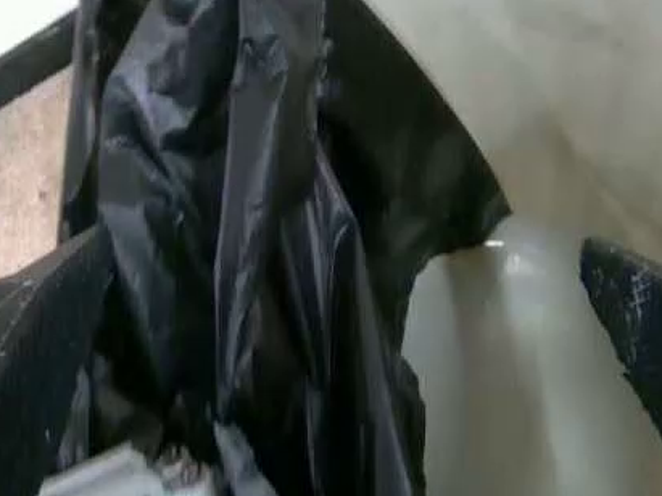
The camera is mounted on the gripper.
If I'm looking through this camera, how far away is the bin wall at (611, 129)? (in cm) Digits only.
23.7
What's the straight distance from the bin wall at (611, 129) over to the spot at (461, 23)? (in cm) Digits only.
7.5
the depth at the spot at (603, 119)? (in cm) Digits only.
23.6
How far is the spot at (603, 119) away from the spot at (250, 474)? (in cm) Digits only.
18.9
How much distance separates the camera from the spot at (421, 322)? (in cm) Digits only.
42.3
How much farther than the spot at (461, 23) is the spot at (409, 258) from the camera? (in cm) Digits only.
18.1
